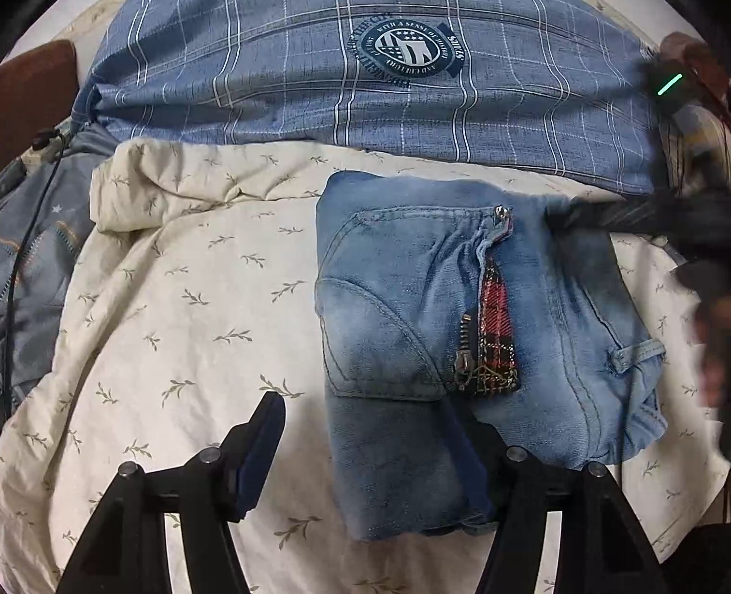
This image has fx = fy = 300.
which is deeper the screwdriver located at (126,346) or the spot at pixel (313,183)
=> screwdriver not visible
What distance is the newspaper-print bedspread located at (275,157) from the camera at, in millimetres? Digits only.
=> newspaper-print bedspread not visible
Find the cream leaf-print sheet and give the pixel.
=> (193,302)
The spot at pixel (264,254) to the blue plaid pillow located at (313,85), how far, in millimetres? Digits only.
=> 238
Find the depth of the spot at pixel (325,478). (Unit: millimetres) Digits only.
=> 125
